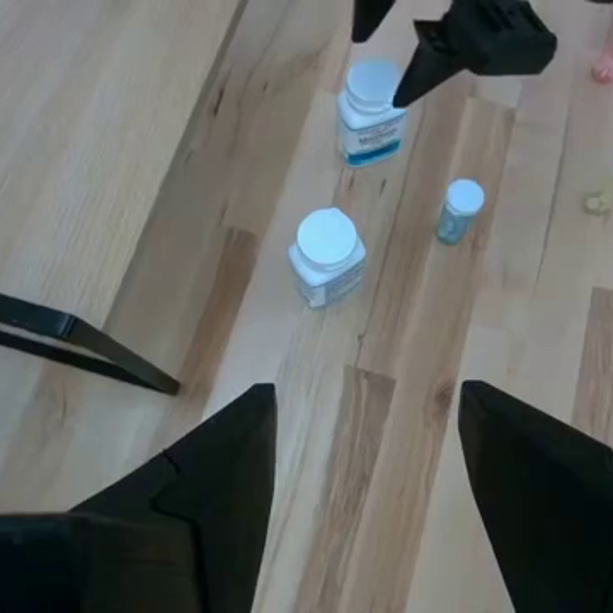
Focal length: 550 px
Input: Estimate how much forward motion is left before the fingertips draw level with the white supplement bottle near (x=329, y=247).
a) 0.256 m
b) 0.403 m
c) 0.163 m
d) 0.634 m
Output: a)
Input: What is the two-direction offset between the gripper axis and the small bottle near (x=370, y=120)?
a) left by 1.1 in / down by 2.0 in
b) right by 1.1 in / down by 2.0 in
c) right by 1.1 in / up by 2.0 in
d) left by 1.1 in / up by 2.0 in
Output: c)
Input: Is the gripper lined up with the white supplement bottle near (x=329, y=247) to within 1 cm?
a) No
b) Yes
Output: a)
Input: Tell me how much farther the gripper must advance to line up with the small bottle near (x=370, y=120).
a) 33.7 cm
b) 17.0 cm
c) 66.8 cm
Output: a)
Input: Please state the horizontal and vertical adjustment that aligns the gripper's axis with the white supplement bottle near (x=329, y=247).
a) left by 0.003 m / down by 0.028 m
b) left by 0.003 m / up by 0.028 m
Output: a)
